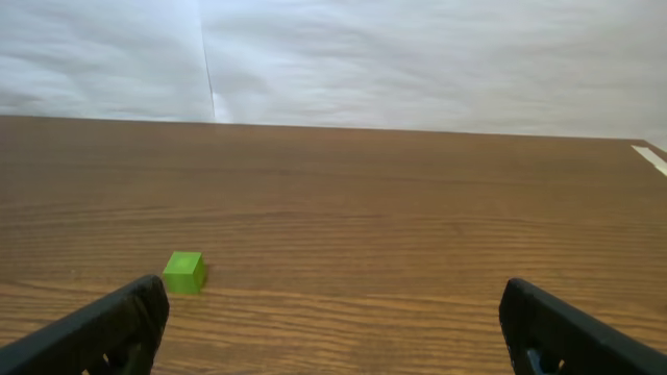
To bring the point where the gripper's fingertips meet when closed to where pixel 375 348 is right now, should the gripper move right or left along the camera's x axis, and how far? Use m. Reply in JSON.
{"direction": "right", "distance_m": 0.034}

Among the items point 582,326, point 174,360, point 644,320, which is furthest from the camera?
point 644,320

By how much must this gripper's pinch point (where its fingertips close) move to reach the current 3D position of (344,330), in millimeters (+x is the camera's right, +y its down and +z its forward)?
(10, 84, 180)

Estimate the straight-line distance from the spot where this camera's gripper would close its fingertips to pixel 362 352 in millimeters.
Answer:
191

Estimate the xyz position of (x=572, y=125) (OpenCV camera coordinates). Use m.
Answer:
(0.435, -0.119, 0.611)

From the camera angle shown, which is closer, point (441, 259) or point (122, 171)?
point (441, 259)

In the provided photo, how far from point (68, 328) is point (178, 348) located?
0.731 feet

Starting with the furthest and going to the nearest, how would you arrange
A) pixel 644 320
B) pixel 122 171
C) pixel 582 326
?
pixel 122 171 > pixel 644 320 > pixel 582 326

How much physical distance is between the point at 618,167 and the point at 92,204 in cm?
75.6

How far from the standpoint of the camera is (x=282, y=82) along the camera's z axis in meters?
0.591

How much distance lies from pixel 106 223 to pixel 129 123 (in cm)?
30.9

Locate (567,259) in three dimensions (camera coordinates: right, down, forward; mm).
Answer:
(248, 72, 356)

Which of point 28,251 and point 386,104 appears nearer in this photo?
point 28,251

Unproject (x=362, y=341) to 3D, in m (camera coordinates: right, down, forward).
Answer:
(0.024, 0.120, 0.271)

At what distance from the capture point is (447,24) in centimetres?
52.9

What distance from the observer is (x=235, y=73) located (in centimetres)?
58.5

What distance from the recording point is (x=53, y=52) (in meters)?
0.577

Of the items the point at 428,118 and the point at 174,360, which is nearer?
the point at 174,360

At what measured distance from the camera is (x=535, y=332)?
0.270ft

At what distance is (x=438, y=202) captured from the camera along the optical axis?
43.9cm

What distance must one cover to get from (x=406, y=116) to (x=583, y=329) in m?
0.578

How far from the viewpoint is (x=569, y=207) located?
1.426ft

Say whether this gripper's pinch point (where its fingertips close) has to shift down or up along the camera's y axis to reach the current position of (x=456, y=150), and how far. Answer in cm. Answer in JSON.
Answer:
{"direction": "up", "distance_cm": 9.8}

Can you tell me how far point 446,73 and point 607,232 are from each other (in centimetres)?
32.9

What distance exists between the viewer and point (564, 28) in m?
0.523

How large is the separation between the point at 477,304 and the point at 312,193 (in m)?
0.236

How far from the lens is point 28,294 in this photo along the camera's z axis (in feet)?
0.981
